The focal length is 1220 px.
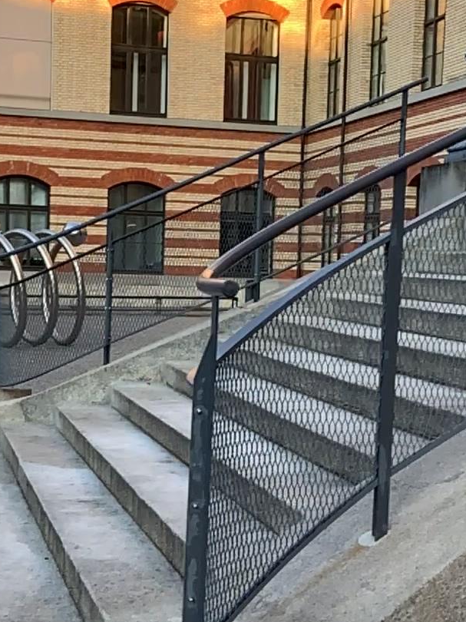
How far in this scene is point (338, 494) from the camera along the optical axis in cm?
315

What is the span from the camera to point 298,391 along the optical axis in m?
3.06

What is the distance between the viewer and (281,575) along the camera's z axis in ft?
10.2

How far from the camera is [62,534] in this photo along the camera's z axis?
4648 mm

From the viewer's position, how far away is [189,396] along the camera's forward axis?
2.67 m

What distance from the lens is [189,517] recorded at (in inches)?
94.6

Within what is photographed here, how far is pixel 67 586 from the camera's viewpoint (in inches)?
163
